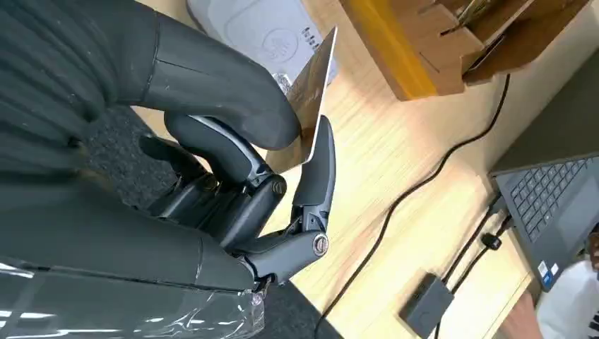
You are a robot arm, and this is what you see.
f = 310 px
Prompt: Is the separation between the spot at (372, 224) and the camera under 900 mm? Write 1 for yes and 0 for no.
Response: 1

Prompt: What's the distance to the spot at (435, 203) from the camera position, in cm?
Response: Approx. 39.1 cm.

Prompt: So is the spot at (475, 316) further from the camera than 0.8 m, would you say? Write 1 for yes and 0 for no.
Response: 0

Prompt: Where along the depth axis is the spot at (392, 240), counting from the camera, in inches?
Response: Approx. 14.7 in.

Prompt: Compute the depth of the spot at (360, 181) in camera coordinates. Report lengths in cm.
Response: Approx. 35.4 cm.

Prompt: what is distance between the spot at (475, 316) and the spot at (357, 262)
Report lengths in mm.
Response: Approx. 221 mm.

